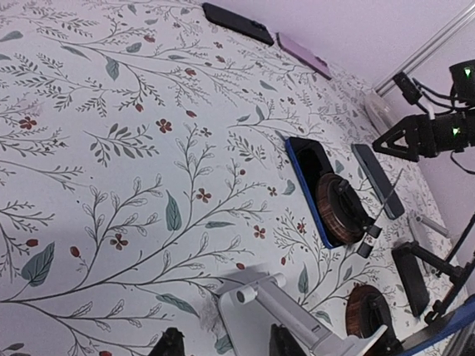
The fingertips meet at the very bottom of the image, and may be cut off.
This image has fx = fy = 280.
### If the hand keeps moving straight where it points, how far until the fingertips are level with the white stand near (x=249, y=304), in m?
0.094 metres.

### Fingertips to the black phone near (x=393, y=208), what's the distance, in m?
0.441 metres.

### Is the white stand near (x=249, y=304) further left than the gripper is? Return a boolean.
False

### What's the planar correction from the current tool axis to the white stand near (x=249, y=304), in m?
Right 0.018 metres / down 0.083 metres.

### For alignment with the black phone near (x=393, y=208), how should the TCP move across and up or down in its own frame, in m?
Right 0.285 metres / down 0.116 metres.

